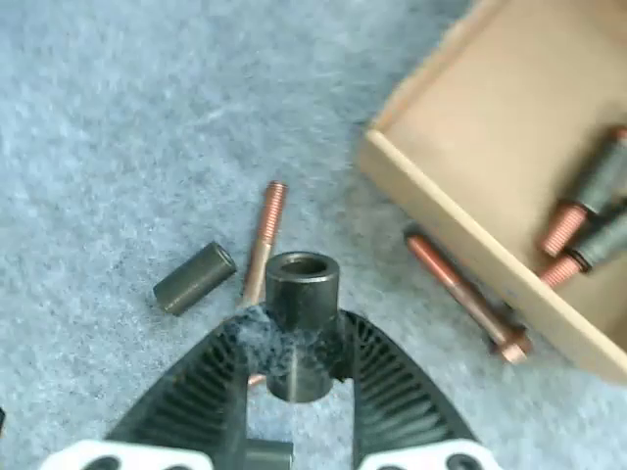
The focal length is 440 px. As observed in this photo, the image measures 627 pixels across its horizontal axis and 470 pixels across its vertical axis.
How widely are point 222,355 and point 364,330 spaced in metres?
0.04

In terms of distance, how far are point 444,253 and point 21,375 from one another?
20.6cm

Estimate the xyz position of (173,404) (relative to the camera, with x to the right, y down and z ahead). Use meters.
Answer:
(-0.029, 0.033, 0.085)

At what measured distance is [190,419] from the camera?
8.3 cm

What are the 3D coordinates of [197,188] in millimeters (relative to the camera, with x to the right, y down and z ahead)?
(-60, -22, 210)

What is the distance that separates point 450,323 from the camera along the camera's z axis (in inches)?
8.37

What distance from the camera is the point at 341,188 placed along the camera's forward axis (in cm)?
21.2

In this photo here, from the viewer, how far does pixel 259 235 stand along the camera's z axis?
203 mm

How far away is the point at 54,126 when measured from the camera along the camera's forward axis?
0.21 m

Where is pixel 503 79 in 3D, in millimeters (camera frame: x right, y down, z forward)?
(86, -75, 215)

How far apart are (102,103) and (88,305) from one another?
9.5 centimetres

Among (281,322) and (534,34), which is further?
(534,34)

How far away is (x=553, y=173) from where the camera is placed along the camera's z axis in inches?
8.46

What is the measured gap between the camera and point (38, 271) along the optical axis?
206 mm

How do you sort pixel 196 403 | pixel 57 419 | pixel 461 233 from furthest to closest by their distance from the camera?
pixel 57 419 > pixel 461 233 > pixel 196 403

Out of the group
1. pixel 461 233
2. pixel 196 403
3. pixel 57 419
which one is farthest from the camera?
pixel 57 419

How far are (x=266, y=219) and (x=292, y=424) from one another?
9.7 centimetres

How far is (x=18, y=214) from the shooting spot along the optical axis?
20.6 cm

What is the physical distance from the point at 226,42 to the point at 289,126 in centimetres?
5.0

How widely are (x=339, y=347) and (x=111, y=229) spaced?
147mm

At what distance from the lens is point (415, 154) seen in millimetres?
212

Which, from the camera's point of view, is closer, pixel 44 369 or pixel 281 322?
pixel 281 322
